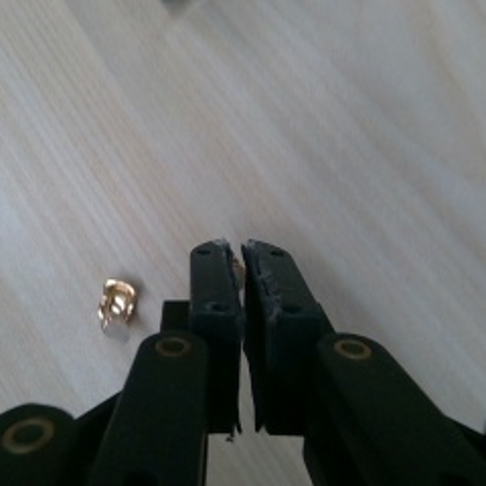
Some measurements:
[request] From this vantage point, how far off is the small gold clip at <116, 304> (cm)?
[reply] 12.4 cm
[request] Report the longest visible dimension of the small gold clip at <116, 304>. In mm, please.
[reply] 16 mm
